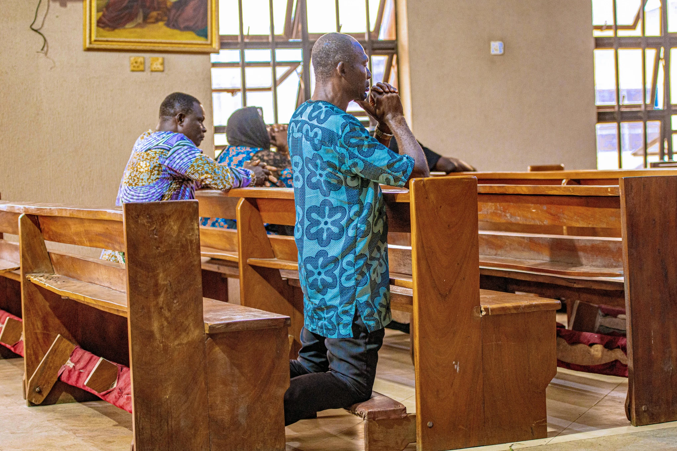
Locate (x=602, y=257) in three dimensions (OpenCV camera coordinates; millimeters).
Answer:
(1072, 128, 3356)

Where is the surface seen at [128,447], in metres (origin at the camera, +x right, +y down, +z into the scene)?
(-0.74, 0.79, 2.97)

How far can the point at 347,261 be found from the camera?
2.72 m

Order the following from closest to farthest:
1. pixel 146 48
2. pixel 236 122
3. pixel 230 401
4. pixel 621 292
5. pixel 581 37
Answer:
pixel 230 401 → pixel 621 292 → pixel 236 122 → pixel 146 48 → pixel 581 37

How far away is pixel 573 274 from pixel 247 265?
4.59ft

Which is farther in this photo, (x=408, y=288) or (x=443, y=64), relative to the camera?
(x=443, y=64)

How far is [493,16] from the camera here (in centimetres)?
833

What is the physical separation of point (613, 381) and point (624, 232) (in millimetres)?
1136

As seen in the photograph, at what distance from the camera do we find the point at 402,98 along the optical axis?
8379 mm

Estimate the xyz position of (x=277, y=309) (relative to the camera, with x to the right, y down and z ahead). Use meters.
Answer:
(-0.28, 0.38, 3.82)

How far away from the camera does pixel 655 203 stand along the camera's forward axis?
116 inches

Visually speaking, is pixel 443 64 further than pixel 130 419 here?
Yes

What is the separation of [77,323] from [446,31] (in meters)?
5.48

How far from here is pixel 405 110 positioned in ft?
27.0

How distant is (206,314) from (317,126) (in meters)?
0.74

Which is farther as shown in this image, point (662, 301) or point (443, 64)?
point (443, 64)

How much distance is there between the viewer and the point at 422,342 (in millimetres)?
2702

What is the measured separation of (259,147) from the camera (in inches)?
190

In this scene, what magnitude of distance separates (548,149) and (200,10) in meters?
3.80

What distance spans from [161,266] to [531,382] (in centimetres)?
131

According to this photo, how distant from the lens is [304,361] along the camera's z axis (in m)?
3.00

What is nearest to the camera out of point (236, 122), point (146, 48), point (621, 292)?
point (621, 292)

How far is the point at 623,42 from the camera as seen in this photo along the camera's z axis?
901cm
